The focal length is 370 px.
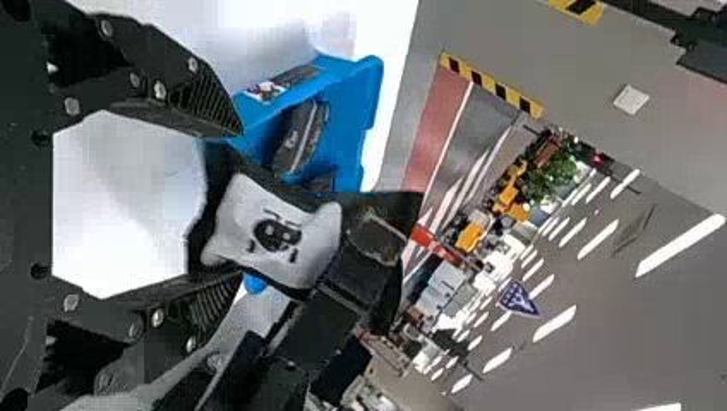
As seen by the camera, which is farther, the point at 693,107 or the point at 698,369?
the point at 698,369

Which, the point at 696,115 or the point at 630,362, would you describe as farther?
the point at 630,362

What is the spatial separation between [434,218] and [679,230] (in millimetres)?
3043

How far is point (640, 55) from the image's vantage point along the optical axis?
187.3cm

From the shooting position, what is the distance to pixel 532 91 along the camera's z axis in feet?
7.568

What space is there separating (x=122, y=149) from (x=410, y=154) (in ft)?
10.326

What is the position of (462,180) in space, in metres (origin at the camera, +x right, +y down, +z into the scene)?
(1.562, -0.374, 5.910)

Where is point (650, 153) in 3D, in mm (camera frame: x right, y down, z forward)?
(1608, -286, 2060)

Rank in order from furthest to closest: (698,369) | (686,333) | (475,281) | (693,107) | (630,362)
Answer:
(475,281) → (630,362) → (686,333) → (698,369) → (693,107)

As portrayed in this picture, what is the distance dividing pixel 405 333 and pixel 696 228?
566.6 centimetres

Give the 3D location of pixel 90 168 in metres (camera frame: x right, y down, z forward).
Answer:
(-0.236, -0.031, 0.316)

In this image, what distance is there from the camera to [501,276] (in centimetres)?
834.9

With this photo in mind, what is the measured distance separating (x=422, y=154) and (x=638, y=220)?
4.270 meters

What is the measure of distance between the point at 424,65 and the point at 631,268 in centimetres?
419.1

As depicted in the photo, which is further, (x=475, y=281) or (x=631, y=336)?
(x=475, y=281)

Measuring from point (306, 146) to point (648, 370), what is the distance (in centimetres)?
391.5

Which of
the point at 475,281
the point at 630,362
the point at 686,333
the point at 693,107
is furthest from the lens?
the point at 475,281

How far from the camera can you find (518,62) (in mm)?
2266

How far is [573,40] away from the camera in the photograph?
79.80 inches

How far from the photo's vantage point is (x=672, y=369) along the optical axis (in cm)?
288.4

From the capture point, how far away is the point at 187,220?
44.5 centimetres

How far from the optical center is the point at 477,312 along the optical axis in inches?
324.62

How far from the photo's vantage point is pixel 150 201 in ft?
1.266
